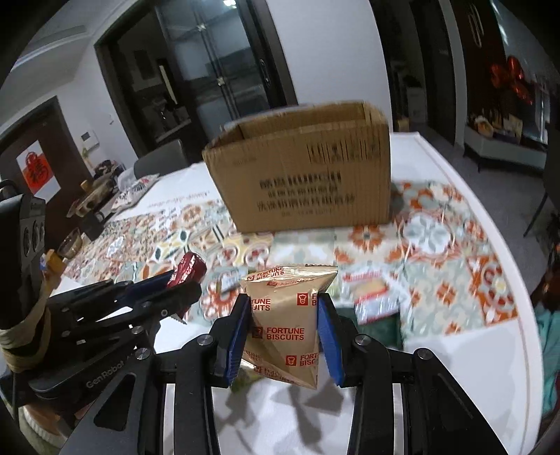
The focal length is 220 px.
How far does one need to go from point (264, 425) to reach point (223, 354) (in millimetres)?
149

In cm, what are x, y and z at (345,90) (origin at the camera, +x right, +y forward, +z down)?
(37.6, 103.2, -91.2)

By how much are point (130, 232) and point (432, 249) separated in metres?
0.696

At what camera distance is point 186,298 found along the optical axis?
138mm

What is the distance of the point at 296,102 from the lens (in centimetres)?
115.8

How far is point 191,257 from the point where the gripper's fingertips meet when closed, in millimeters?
78

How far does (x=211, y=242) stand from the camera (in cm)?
36.2

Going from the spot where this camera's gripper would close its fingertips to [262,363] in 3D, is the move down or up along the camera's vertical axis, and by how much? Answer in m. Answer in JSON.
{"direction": "down", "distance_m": 0.034}

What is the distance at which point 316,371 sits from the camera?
11.2 cm

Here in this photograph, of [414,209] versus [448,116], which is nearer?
[414,209]

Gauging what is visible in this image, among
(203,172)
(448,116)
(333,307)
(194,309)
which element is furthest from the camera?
(448,116)

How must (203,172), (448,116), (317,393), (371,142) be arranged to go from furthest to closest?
(448,116)
(203,172)
(371,142)
(317,393)

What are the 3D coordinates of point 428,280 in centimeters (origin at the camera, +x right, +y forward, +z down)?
(16.8, 20.7, 4.5)

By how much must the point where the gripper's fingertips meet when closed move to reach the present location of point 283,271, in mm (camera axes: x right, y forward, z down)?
(-1, 3, -18)

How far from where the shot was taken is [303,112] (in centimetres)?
31.2

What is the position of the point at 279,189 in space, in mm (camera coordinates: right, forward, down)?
(-5, 269, -65)

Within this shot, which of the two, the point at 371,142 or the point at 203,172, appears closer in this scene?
the point at 371,142

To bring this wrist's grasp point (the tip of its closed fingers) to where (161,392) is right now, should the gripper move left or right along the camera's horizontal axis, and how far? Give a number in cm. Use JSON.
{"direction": "left", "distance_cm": 4.8}

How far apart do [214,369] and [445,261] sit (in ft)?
0.894

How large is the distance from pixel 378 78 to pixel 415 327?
1.363m

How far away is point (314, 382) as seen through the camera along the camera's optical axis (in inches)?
4.36

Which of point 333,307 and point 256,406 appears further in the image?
point 256,406

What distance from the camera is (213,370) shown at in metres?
0.065

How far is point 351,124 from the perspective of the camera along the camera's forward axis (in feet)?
0.631

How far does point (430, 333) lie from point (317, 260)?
0.164 m

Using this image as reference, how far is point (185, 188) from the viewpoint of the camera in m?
0.603

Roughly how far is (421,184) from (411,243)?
6.16 inches
